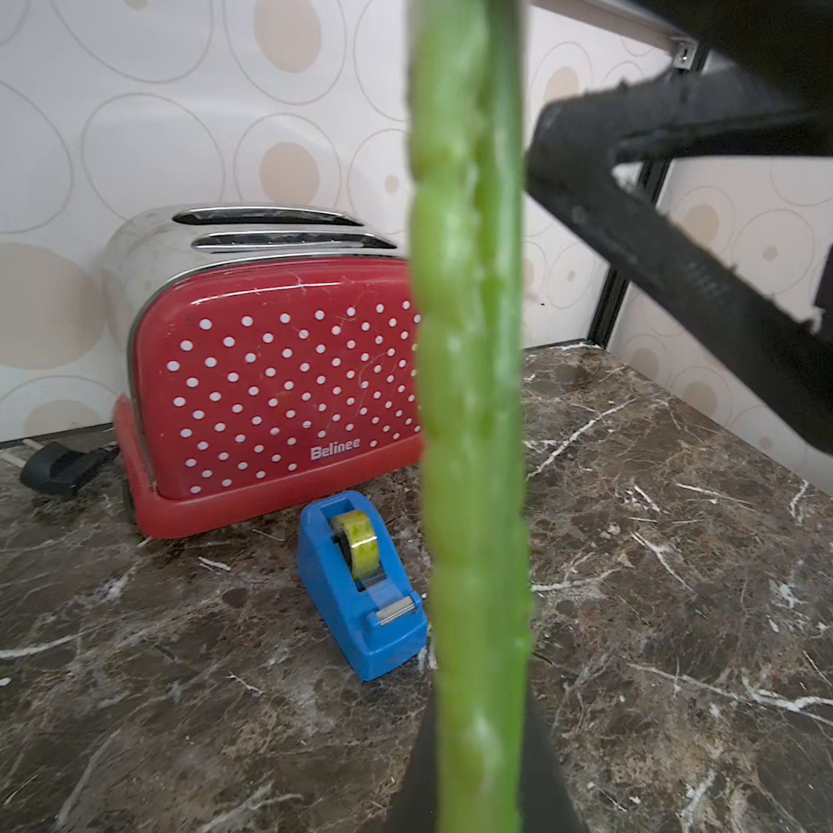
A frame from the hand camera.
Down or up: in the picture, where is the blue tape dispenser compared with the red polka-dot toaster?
down

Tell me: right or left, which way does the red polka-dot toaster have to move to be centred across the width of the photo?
right

